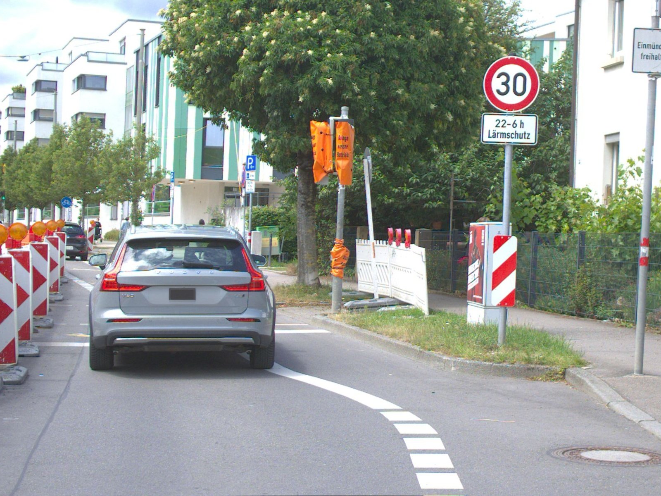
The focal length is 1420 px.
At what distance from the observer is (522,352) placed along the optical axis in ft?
47.8

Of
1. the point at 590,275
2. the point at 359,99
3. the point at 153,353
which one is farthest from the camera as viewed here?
the point at 359,99

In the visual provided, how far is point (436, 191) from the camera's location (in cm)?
3390

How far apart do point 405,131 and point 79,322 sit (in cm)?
708

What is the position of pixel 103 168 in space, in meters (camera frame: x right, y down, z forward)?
(-12.10, -4.20, 75.54)

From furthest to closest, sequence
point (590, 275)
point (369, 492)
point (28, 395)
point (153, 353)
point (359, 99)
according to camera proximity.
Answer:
1. point (359, 99)
2. point (590, 275)
3. point (153, 353)
4. point (28, 395)
5. point (369, 492)

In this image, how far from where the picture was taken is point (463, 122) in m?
26.0

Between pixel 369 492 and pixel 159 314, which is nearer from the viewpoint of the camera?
pixel 369 492

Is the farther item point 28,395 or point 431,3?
point 431,3

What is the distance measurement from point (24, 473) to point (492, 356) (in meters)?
6.93

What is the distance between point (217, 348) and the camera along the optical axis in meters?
13.1

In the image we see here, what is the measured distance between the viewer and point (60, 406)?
1159 centimetres

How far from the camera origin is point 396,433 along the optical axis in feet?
33.3

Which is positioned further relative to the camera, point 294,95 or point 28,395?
point 294,95

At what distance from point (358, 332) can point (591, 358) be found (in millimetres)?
5220

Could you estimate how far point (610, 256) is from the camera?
22.2m

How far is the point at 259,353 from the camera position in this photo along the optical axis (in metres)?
13.9

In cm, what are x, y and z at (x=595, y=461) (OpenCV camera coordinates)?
(171, 137, 913)

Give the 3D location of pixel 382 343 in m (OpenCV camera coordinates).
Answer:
(0.65, 1.18, 17.56)

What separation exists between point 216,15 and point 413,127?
14.0ft

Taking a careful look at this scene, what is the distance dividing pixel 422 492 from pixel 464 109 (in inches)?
719

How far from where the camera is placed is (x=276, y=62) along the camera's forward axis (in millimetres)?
23910

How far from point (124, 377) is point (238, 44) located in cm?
1154
